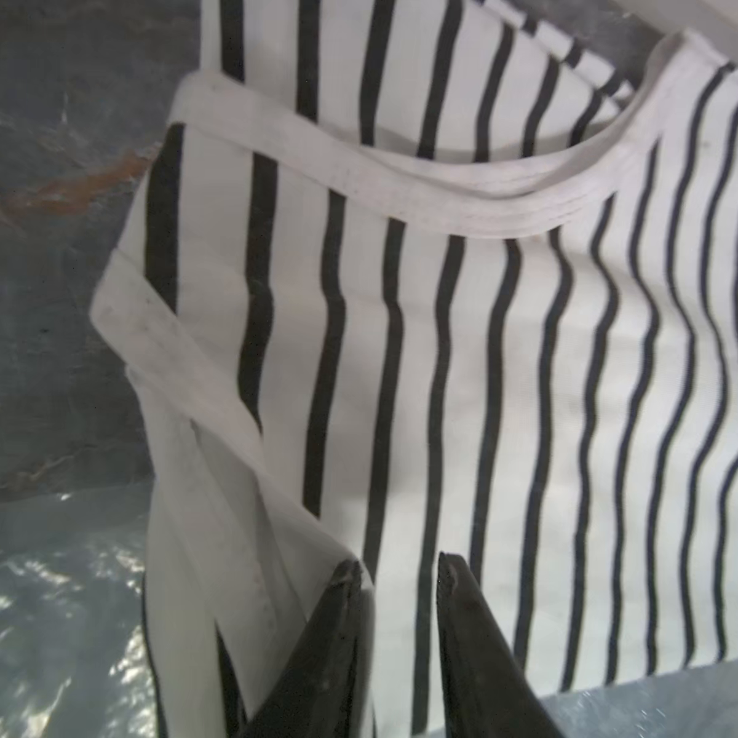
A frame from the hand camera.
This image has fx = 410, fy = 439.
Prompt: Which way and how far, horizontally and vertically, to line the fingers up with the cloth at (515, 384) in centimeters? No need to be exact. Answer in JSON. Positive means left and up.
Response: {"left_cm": -4, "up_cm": 2}

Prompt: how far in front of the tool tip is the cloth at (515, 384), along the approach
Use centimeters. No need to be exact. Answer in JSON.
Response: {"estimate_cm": 5}

